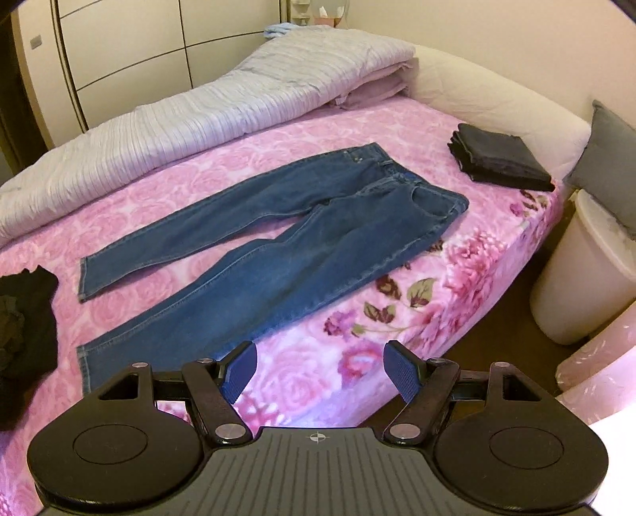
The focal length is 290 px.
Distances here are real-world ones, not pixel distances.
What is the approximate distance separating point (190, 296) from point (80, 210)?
60.8 cm

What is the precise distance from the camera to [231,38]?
159.0cm

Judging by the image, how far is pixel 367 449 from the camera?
51 mm

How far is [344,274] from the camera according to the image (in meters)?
0.517

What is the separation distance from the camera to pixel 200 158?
32.96 inches

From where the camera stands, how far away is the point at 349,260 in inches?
21.13

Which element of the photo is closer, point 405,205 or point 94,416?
point 94,416

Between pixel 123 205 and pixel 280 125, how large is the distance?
1.970 ft

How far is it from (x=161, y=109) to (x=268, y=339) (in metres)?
1.031

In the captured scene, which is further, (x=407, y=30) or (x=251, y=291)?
(x=407, y=30)

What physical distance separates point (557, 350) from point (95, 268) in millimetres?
1645

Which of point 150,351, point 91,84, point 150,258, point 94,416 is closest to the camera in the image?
point 94,416

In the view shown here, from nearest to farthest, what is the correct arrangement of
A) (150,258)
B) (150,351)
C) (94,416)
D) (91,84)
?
(94,416) → (150,351) → (150,258) → (91,84)

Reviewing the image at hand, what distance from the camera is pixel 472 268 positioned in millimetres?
546

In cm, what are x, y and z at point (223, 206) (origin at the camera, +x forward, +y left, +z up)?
(67.3, 21.0, 15.6)

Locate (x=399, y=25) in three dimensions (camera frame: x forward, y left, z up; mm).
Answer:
(1119, -472, 1327)

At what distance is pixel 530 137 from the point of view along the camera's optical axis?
81.6cm

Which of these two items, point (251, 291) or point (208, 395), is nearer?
point (208, 395)

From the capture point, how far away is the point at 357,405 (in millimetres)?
506

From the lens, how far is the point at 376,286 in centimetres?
51.9

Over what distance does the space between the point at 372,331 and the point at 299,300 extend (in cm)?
13.1

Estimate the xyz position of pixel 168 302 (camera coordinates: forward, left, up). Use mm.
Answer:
(499, 264, -56)

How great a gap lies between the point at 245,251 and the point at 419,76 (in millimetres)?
1183
